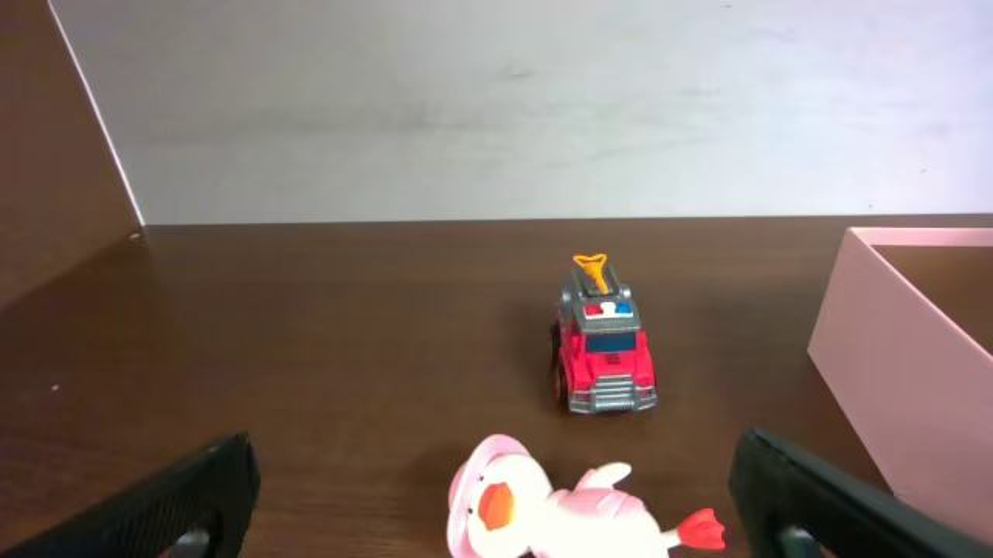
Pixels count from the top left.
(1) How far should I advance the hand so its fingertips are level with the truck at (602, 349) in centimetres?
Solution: About 20.5 cm.
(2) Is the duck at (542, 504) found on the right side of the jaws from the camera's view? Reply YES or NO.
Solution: YES.
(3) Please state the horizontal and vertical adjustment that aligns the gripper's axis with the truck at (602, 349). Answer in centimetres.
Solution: Right by 6.8 cm, down by 11.3 cm.
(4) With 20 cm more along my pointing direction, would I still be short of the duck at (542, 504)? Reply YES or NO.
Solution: NO.
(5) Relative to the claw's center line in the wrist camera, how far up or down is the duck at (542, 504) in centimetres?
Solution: Down by 12.8 cm.
